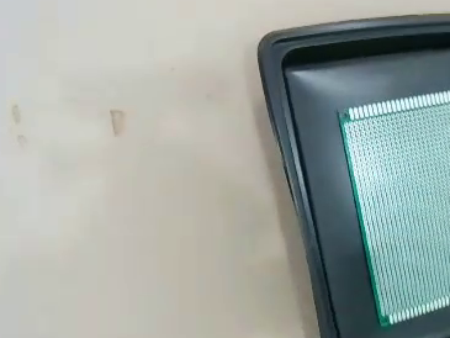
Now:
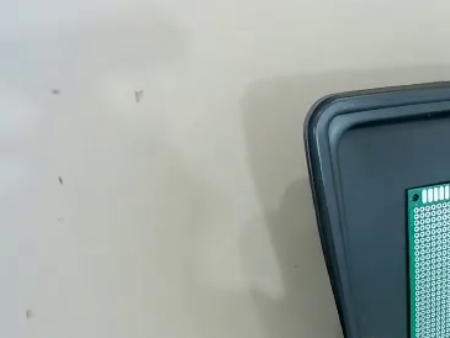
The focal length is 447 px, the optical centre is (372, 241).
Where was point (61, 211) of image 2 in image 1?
out of view
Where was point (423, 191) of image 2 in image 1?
moved
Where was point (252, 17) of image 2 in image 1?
out of view
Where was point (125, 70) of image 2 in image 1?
out of view
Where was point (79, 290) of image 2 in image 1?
out of view
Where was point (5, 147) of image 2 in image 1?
out of view
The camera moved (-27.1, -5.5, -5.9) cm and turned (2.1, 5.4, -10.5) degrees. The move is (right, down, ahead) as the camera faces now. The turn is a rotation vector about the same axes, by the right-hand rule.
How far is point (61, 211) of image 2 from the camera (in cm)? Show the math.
In image 1: out of view, so can't triangulate
Estimated depth ≈ 13.0 cm
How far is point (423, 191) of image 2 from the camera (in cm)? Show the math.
In image 1: it moved, so can't triangulate
Estimated depth ≈ 15.0 cm
